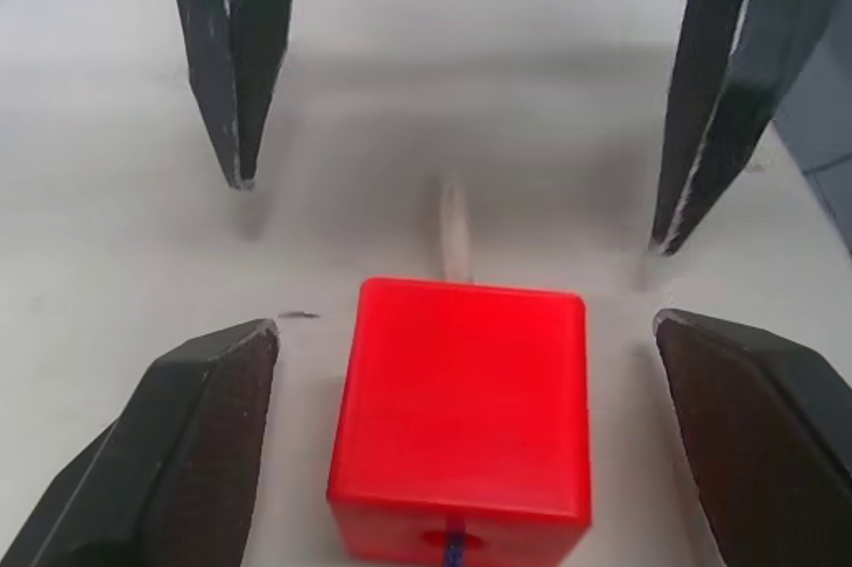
The camera sees the small red plastic cube block at a depth of 3.0 in.
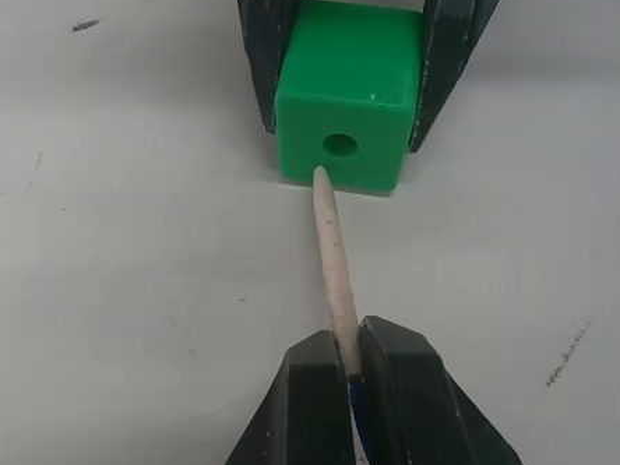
The camera sees the green block at a depth of 4.3 in.
